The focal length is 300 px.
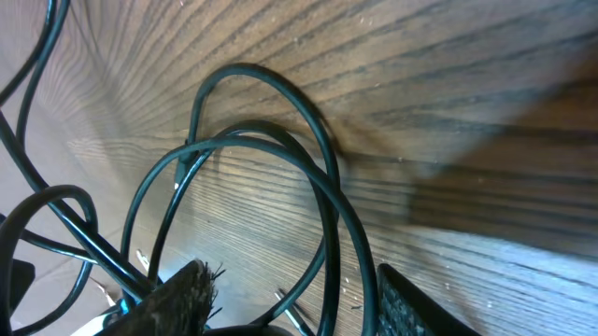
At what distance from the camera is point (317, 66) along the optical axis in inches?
3.74

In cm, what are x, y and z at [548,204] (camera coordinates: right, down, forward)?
(6.0, 0.9, 7.1)

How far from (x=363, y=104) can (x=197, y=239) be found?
26.3cm

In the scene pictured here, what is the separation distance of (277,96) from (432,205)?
0.066 m

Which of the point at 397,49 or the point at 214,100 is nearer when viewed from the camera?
the point at 397,49

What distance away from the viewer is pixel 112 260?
140 millimetres

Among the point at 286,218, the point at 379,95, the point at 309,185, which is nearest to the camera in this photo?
the point at 379,95

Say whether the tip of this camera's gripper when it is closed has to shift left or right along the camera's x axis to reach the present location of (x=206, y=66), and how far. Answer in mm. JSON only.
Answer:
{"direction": "left", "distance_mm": 40}

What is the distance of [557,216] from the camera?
0.071m

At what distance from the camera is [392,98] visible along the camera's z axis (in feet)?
0.275

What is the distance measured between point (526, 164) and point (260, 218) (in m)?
0.137

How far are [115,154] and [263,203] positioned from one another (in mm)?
271

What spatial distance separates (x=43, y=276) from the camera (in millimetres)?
637

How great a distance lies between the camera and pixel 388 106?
3.39 inches

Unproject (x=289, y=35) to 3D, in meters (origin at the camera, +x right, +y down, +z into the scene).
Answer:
(-0.002, -0.042, 0.096)

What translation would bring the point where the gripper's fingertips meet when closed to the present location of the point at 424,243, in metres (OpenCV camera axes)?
(0.044, -0.009, 0.009)

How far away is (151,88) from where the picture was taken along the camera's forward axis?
0.613ft

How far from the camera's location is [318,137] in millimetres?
105

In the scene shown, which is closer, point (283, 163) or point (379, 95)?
point (379, 95)

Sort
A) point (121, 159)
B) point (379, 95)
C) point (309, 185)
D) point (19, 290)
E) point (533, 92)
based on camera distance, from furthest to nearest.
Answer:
1. point (121, 159)
2. point (19, 290)
3. point (309, 185)
4. point (379, 95)
5. point (533, 92)

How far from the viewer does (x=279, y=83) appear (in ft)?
0.351

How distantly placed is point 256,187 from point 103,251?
0.078 m

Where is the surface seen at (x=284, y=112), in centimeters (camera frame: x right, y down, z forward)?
(-0.5, -2.1, 11.7)

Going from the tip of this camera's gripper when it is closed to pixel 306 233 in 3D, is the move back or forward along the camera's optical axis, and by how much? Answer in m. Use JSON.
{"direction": "forward", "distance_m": 0.058}

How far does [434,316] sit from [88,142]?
0.509m

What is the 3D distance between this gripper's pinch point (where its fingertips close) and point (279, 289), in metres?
0.138

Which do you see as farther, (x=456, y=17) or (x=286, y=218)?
(x=286, y=218)
